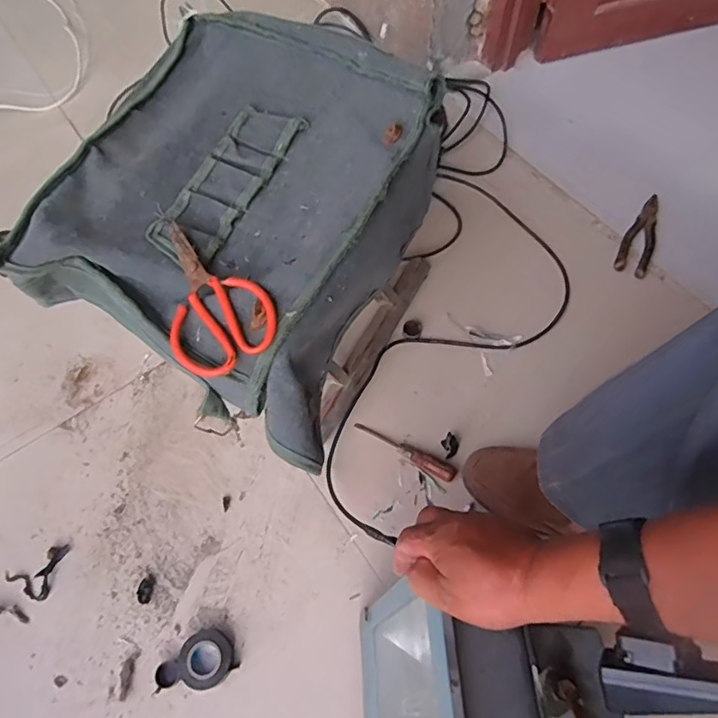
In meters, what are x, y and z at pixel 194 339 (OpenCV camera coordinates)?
(-0.146, -0.017, 0.473)

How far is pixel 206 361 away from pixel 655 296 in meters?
0.690

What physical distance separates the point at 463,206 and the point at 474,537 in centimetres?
62.2

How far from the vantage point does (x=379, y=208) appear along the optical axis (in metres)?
0.509

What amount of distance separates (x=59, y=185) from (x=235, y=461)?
38.4 centimetres

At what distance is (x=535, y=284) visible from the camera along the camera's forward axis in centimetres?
81.1

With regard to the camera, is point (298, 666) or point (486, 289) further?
point (486, 289)

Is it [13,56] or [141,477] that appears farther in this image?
[13,56]

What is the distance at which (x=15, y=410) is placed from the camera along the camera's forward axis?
0.740 meters

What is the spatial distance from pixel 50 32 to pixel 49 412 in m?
0.836

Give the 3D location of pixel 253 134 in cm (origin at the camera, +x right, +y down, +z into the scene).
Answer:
(-11.2, -23.8, 56.5)

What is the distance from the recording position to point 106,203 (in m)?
0.509

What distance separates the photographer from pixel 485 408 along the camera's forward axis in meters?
0.730

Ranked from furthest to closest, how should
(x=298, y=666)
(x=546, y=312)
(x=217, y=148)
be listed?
(x=546, y=312), (x=298, y=666), (x=217, y=148)

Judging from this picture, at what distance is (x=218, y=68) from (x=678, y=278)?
73.0cm

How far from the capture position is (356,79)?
0.558 metres

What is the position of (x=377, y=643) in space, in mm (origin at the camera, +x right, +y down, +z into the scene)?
(20, 310, 578)

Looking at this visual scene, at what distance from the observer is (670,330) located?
786 millimetres

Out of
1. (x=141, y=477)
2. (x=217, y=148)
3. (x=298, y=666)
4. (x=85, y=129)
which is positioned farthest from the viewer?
(x=85, y=129)

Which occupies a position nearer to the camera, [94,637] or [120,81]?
[94,637]

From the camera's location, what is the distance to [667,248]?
2.788 feet

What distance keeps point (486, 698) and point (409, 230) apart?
0.461 m

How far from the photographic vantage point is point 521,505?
63.6 cm
